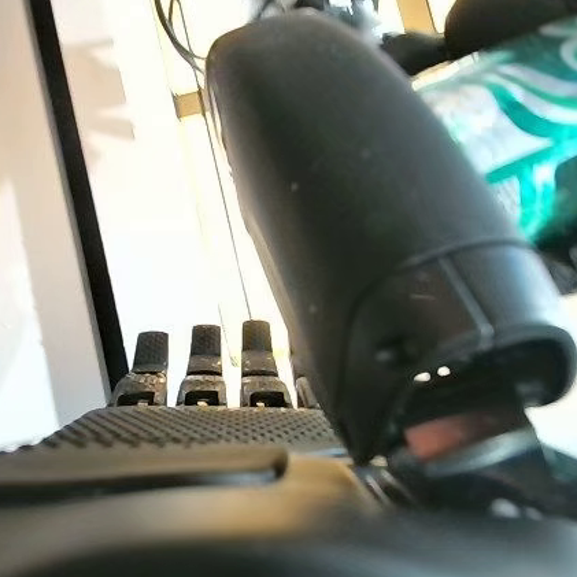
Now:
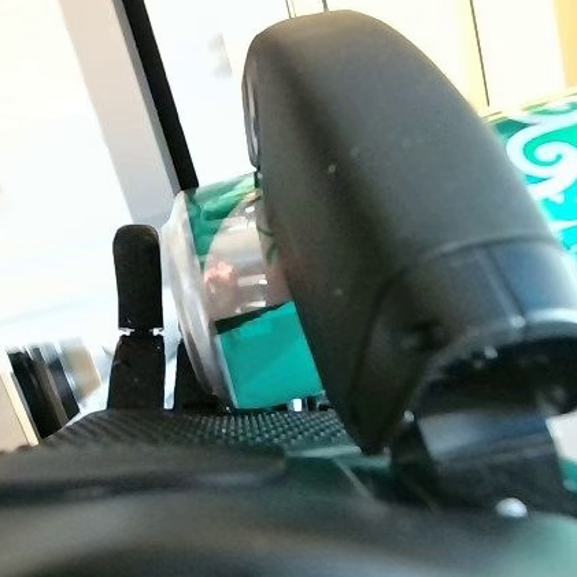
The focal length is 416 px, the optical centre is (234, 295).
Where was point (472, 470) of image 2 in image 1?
on the gripper
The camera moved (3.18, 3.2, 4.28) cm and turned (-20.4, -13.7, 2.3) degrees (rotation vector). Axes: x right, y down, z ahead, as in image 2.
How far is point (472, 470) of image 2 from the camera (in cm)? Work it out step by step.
Match in image 1: it moves with the camera, so can't triangulate
Depth by eye ~ 5.2 cm
